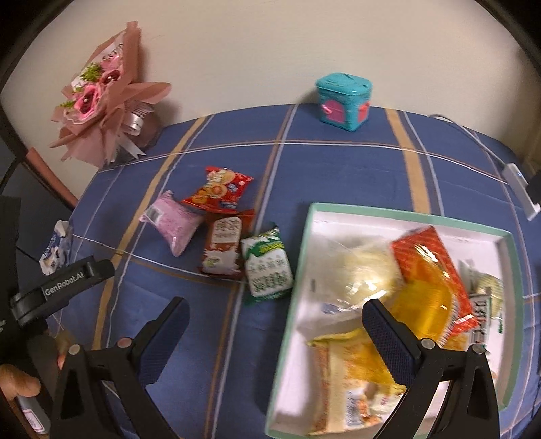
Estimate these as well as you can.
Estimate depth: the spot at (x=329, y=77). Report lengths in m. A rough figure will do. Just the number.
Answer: 0.26
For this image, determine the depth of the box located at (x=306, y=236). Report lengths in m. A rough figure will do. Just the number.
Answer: 0.20
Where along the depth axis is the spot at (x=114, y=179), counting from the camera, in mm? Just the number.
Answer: 411
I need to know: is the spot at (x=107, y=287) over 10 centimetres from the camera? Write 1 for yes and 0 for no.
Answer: 1
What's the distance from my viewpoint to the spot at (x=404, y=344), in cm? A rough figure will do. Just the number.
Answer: 6
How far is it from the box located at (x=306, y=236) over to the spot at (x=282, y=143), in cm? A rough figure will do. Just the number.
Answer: 19
